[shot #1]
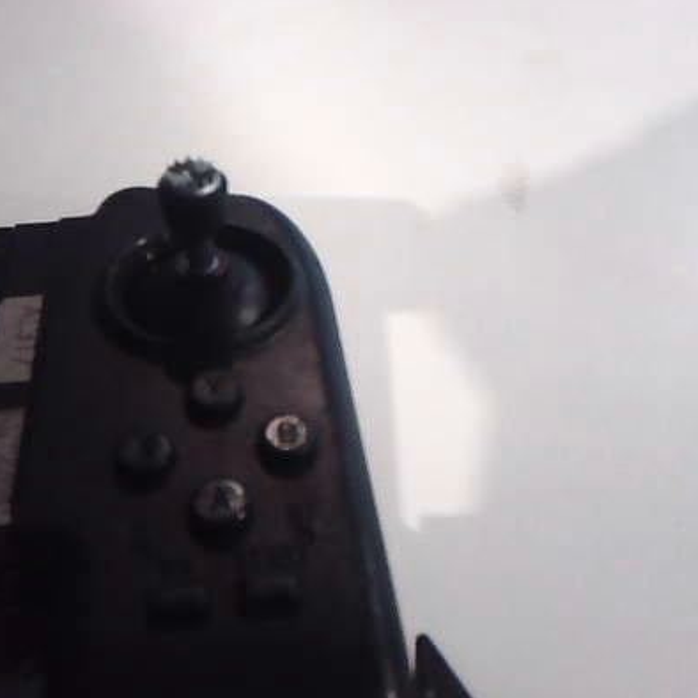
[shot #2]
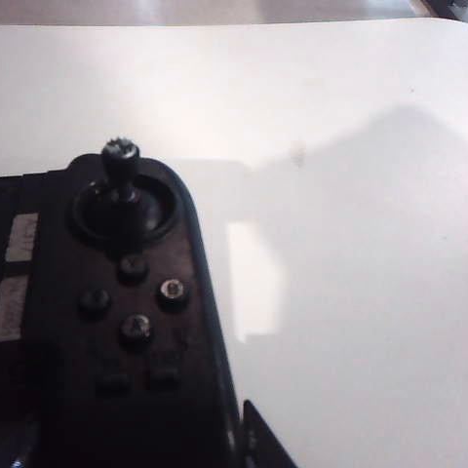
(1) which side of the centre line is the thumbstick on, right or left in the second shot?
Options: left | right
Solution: left
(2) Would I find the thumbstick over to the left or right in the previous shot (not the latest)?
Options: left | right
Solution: left
